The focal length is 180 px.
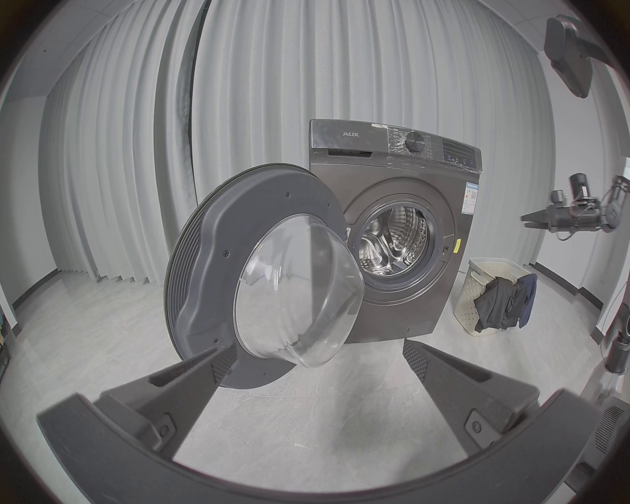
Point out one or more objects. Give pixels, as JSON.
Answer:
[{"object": "dark skirting board", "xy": [32, 289]}]

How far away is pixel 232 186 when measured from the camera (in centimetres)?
20.3

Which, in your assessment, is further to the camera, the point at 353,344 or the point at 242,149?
the point at 242,149

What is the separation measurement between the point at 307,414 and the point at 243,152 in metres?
1.254

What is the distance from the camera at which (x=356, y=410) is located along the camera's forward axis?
1.503 ft

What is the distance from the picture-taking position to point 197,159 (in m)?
0.829

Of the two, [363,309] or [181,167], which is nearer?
[363,309]

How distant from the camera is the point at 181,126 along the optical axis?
74.3 centimetres

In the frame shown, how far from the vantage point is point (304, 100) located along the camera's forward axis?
0.769 metres

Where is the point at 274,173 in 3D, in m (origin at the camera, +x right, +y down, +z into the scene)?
(-0.058, -0.111, 0.237)

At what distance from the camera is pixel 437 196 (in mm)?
482

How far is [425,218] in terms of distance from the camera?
534 mm

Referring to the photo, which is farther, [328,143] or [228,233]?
[328,143]

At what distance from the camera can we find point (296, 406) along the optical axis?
47.8 cm

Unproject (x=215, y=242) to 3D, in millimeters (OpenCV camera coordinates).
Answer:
(-114, -11, 186)

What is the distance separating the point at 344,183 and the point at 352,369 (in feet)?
2.209

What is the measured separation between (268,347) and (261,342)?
12mm

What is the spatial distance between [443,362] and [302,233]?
24.5cm
